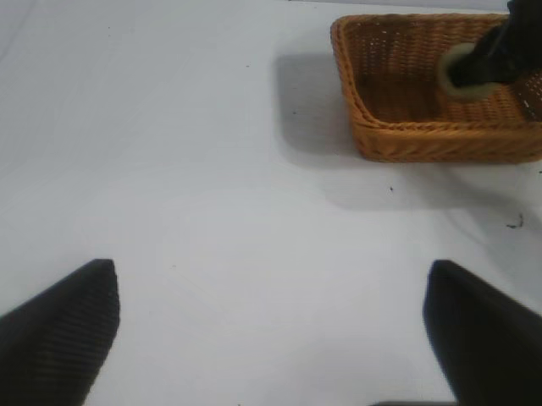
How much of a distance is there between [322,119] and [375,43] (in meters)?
0.105

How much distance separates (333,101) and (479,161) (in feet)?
0.536

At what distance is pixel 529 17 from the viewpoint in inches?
12.98

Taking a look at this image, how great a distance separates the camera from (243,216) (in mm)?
393

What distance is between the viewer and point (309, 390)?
0.311 metres

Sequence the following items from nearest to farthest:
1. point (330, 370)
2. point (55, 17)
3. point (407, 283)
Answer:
point (330, 370)
point (407, 283)
point (55, 17)

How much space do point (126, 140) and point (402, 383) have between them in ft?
1.084

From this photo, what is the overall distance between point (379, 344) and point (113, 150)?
0.303 meters

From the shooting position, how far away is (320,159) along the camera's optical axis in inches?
17.15

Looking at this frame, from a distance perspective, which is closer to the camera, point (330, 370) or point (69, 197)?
point (330, 370)

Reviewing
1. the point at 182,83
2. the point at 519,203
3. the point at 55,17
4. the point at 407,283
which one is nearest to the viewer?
the point at 407,283

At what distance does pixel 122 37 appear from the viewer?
0.537 m

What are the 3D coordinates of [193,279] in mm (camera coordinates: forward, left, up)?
(357, 67, -72)

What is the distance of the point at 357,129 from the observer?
1.293 feet

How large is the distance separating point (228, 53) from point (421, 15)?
22.2 centimetres

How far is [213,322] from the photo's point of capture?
1.106 feet

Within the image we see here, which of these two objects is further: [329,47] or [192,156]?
[329,47]

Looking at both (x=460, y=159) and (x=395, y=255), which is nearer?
(x=395, y=255)

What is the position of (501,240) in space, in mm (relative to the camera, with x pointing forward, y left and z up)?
(389, -199, -43)

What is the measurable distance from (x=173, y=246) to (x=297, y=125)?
7.24 inches

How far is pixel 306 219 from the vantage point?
39.3 cm

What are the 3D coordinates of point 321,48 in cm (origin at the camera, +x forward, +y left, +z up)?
(54.2, -5.6, 17.7)

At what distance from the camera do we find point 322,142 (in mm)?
449
